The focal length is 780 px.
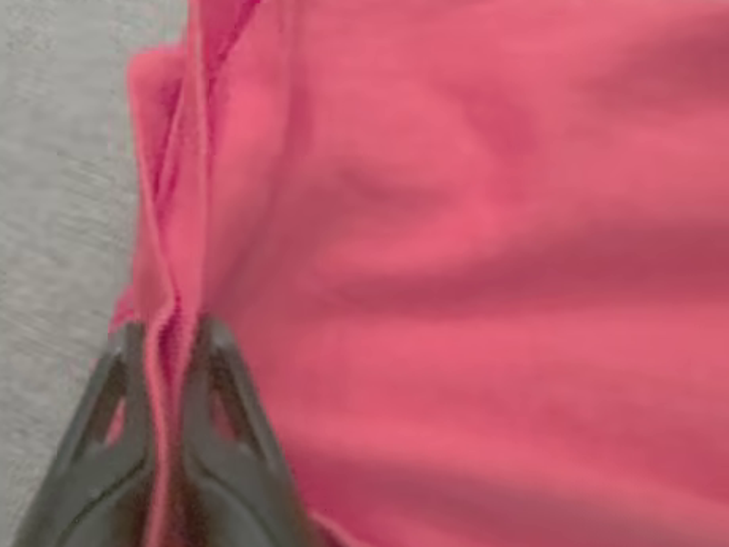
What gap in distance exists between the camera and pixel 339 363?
139mm

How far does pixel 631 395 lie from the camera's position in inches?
5.41

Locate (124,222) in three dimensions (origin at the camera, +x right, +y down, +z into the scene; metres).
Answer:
(-0.050, -0.011, 0.159)

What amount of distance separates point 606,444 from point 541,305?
25mm

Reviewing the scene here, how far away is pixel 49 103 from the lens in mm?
179

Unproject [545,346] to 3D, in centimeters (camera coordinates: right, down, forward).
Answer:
(2.9, 1.2, 14.4)

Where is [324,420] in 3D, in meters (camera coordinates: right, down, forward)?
(-0.007, 0.024, 0.131)

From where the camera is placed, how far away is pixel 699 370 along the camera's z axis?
136 mm

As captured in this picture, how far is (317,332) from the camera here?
0.137 meters

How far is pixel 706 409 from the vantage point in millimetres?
133

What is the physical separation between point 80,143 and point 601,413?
0.119 m

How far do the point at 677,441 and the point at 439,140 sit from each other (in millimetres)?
64

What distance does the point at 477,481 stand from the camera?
0.125 m

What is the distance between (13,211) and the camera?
6.26 inches

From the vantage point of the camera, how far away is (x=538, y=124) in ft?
0.530
